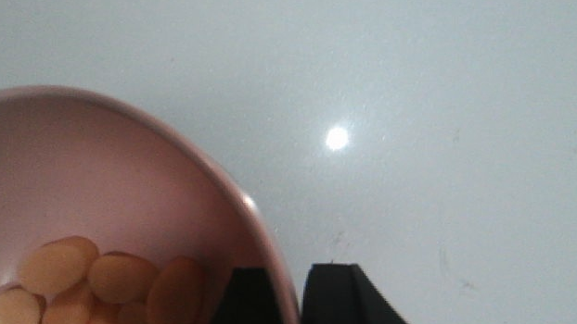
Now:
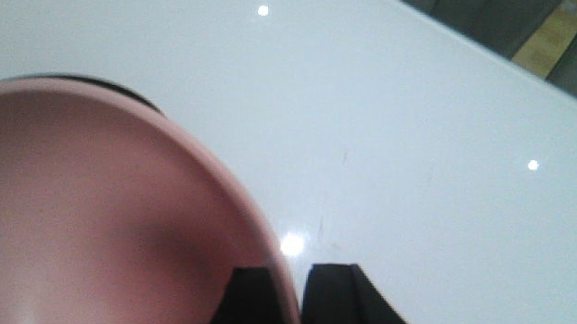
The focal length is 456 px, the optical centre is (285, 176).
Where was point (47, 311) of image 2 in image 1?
out of view
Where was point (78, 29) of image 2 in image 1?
[81, 8]
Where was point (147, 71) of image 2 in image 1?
[183, 56]
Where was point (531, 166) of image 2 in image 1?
out of view
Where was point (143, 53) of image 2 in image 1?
[171, 28]
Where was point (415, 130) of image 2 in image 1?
[549, 75]
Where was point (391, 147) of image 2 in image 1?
[521, 108]
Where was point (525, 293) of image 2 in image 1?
out of view
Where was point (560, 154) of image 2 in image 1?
out of view
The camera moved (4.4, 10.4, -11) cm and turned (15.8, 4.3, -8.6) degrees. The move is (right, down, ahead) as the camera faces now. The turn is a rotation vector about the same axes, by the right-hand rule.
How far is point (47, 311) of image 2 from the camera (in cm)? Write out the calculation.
Same point in image 1: out of view, so can't triangulate
Depth ≈ 15.5 cm
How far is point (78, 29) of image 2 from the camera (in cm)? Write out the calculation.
Same point in image 1: (81, 8)
Lens distortion: small
With the camera's turn undone = (81, 8) rotated by (-15.8, -4.3, 8.6) degrees = (72, 108)
Disparity in y = 108 - 29 = 79 px
Pixels from centre = 108 - 176 = -68 px
Depth = (focal length * move down - pixels from centre * move ahead) / disparity = (456 * 10.4 - (-68) * (-11)) / 79 = (4742.4 - 748) / 79 = 3994.4 / 79 = 50.6 cm
